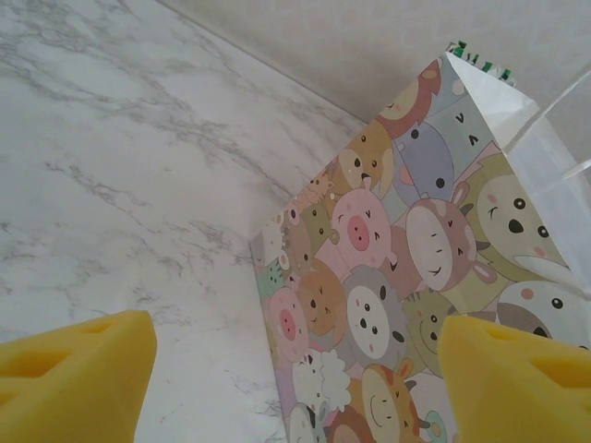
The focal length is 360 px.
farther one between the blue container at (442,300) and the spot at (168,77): No blue container visible
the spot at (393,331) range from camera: 0.237m
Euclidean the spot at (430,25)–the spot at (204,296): 0.501m
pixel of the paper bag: (406,258)
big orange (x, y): Not in the image
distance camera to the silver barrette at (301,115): Silver barrette not visible
